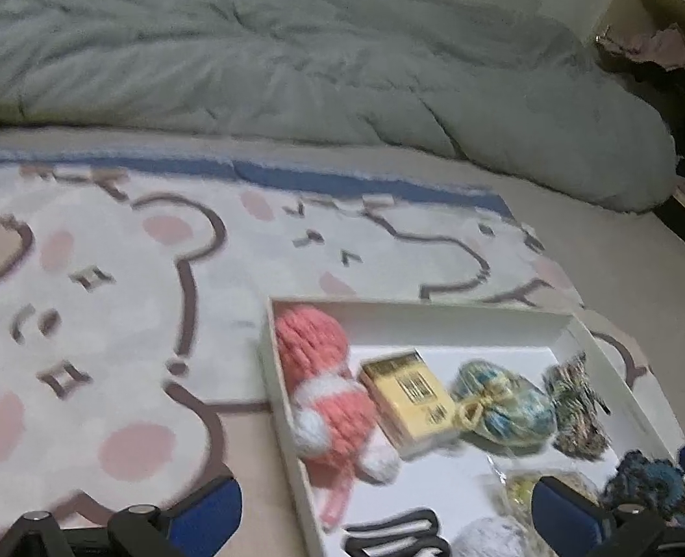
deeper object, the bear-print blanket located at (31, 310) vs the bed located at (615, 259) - the bed
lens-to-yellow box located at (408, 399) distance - 32.6 cm
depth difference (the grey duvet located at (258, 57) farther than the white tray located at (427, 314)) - 27.6 cm
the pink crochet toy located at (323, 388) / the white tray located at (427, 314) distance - 14.3 cm
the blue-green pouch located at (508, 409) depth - 33.1 cm
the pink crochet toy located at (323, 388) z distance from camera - 28.4 cm
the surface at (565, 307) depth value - 52.1 cm
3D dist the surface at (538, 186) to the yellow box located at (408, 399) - 71.6 cm
